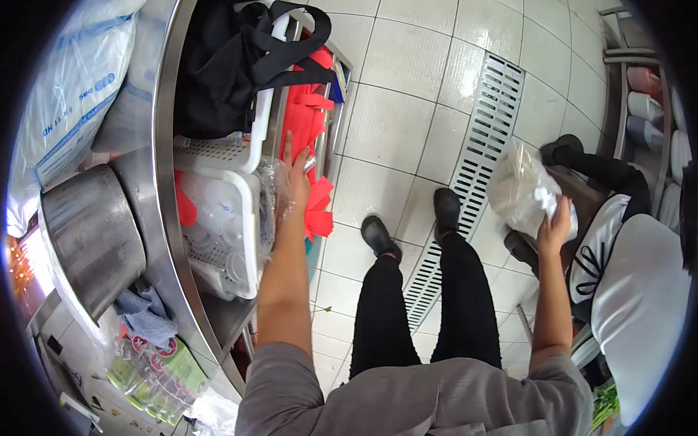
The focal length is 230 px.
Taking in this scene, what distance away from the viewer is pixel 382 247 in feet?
3.171

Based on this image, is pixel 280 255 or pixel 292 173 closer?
pixel 280 255

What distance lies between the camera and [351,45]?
678mm

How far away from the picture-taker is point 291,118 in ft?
1.498

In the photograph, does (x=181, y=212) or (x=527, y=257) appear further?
(x=527, y=257)

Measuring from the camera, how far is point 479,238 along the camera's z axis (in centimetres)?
90.2

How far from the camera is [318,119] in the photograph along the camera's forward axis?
1.654ft

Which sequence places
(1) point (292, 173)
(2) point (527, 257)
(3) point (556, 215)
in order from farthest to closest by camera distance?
(2) point (527, 257)
(1) point (292, 173)
(3) point (556, 215)

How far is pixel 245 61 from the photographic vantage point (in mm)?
181

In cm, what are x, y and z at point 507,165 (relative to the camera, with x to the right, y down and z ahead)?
(36.1, -12.0, 41.3)

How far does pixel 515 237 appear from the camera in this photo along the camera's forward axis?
750 millimetres

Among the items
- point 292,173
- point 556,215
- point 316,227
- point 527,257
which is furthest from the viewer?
point 527,257

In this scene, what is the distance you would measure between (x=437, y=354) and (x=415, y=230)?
581 mm

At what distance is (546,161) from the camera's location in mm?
630

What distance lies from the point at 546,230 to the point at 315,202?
1.723 feet

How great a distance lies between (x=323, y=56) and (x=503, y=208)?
51.2cm

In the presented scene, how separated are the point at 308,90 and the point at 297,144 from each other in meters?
0.130

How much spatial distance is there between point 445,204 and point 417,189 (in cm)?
13.3

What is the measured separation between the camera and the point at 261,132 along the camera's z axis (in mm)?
238

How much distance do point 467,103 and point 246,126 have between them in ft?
2.649

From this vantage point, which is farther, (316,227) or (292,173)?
(316,227)

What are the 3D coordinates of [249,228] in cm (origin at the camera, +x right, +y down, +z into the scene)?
(-13.3, 1.4, 28.2)

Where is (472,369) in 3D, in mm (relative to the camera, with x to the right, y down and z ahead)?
(164, 203, 218)
